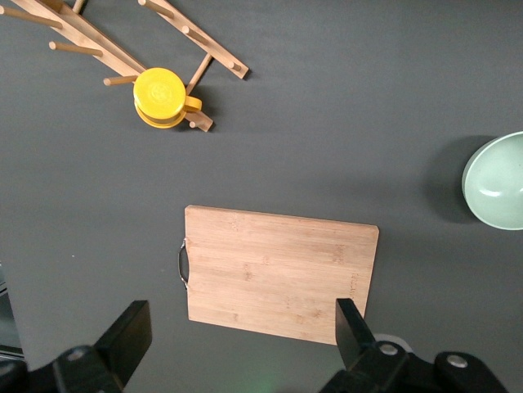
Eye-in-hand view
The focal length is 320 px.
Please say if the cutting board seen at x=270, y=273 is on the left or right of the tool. right
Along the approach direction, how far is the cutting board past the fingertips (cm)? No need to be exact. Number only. 39
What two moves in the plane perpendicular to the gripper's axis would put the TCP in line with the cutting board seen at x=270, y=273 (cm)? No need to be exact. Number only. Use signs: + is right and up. (2, -10)
